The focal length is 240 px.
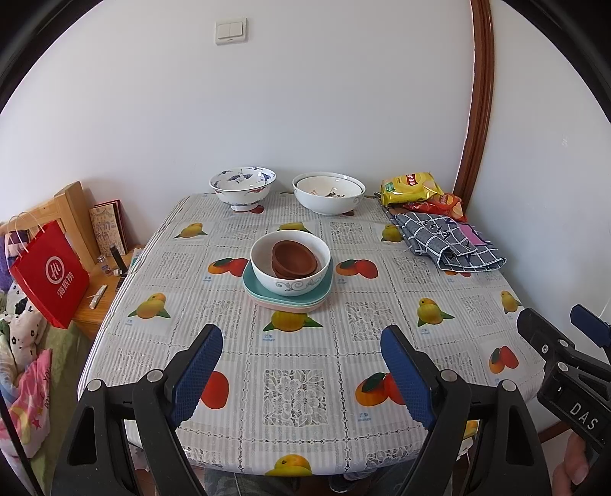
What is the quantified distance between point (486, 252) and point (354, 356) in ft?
1.448

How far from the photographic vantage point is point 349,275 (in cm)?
43.1

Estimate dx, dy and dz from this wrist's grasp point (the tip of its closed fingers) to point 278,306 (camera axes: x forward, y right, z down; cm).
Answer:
(22.2, -3.5, 2.7)

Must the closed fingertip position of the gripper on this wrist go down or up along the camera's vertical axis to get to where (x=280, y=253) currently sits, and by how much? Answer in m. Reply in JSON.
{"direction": "up", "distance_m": 0.053}

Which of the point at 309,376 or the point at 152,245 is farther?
the point at 152,245

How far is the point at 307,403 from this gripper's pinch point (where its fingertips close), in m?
0.180

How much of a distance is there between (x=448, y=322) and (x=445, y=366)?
90 millimetres

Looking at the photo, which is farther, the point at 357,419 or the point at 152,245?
the point at 152,245

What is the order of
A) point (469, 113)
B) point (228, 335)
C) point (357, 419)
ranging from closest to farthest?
point (357, 419)
point (228, 335)
point (469, 113)

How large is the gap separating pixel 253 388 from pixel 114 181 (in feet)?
2.790

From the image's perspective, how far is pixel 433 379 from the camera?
72mm

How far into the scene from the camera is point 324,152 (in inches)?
25.53

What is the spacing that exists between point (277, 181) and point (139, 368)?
2.044ft

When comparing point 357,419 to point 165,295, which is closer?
point 357,419

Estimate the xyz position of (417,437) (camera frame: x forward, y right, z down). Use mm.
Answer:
(207, 145, 215)

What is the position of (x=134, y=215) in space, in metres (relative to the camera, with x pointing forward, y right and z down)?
(0.709, -0.627, -0.189)

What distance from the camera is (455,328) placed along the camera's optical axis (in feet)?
1.093

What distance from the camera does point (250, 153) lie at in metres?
0.635

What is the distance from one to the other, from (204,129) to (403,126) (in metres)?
0.608

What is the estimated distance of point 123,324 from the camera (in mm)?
308

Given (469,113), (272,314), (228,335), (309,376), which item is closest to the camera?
(309,376)

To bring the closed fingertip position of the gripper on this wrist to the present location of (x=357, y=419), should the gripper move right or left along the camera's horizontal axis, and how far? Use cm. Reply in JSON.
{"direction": "right", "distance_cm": 6.8}

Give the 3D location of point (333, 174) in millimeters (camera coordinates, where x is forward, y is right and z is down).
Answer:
(665, 95, -272)

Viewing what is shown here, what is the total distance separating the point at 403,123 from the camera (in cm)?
58.8

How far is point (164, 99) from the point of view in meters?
0.486

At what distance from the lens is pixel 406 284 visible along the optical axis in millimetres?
415

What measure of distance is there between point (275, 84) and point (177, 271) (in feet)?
1.811
